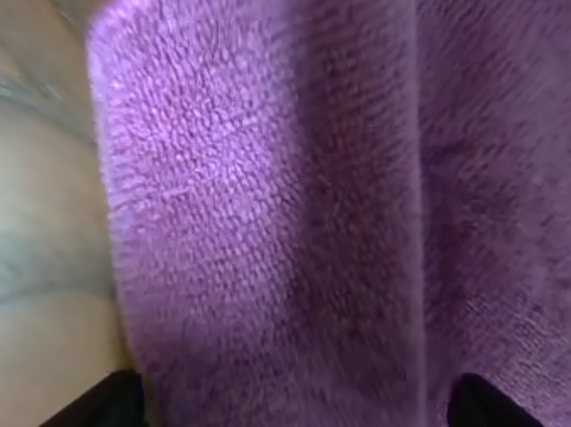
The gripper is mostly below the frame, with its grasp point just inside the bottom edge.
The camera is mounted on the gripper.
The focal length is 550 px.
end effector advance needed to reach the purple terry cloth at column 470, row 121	34 mm
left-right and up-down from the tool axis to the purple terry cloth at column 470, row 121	right by 35 mm, then up by 43 mm
